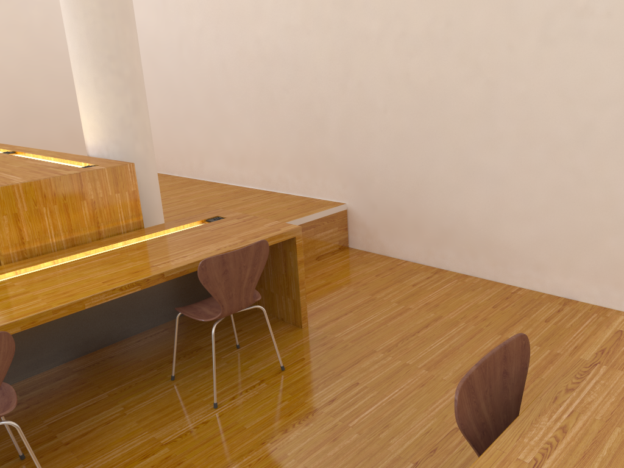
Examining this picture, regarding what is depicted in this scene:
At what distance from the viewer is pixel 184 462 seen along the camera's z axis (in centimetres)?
209

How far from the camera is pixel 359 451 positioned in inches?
82.2

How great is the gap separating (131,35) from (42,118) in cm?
329

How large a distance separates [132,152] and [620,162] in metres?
2.88

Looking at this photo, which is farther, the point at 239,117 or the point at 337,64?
the point at 239,117

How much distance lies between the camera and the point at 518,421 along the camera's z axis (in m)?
1.26

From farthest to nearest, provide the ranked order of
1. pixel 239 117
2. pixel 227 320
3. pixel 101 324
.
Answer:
pixel 239 117, pixel 227 320, pixel 101 324

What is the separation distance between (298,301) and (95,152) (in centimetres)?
164

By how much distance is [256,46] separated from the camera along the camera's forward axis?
4704 mm

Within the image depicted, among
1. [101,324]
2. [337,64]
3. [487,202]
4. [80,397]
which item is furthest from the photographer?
[337,64]

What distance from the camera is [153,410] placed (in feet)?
7.98

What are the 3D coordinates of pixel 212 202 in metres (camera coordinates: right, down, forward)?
(-0.88, -0.28, 4.75)

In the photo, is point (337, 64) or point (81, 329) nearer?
point (81, 329)

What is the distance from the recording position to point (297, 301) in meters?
3.09

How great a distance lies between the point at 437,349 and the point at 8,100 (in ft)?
17.5

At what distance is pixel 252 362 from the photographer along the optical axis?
110 inches

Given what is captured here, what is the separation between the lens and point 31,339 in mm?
2754

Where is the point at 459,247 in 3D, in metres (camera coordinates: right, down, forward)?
(1.03, 0.09, 3.75)

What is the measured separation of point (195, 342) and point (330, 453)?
3.97 ft

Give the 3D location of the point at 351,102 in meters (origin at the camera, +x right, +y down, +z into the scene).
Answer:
(0.30, -1.00, 4.11)

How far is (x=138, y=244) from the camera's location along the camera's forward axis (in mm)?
2838

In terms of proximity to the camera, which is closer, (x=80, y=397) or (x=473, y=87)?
(x=80, y=397)

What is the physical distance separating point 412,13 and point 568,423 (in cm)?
300
